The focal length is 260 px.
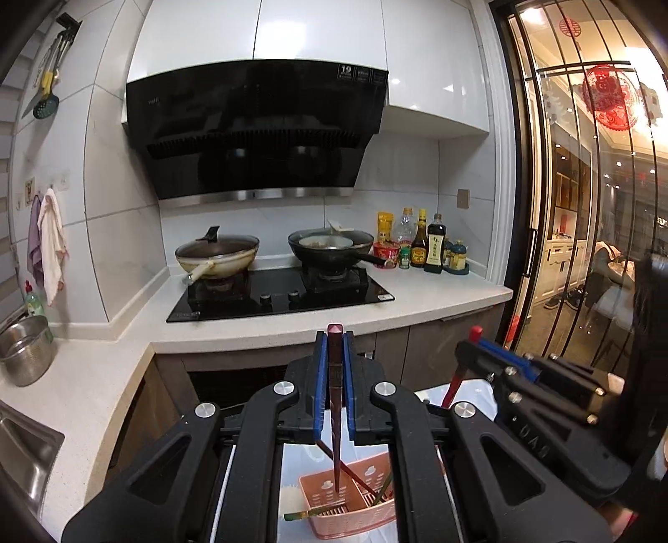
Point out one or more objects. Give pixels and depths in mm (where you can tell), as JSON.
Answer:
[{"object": "steel pot", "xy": [25, 351]}, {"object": "black gas hob", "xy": [279, 296], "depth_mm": 860}, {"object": "counter", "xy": [438, 296], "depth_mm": 870}, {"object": "pink perforated utensil basket", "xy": [355, 507]}, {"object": "glass door", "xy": [584, 209]}, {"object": "dark brown chopstick", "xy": [335, 401]}]

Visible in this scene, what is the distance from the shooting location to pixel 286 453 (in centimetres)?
36.1

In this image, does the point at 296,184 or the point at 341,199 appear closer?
the point at 296,184

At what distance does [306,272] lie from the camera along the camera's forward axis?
101.7cm

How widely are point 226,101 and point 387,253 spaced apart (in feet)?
2.93

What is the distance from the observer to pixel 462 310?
81.9cm

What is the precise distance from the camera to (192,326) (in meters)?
0.66

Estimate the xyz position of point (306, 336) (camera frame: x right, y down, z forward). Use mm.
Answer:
(-75, 175, 678)

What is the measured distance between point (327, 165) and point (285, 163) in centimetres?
17.4

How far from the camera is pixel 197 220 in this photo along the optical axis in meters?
1.03

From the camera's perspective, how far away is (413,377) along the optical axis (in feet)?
2.88

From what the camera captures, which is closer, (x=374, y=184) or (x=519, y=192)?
(x=519, y=192)

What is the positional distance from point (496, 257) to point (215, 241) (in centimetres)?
111.8

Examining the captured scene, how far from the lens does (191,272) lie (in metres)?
0.76

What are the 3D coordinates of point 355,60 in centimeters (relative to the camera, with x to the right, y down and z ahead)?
(7.1, -70.6, 64.6)

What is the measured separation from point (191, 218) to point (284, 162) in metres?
0.49

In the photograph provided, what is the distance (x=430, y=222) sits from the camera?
1.18m

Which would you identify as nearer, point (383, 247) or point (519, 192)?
point (519, 192)
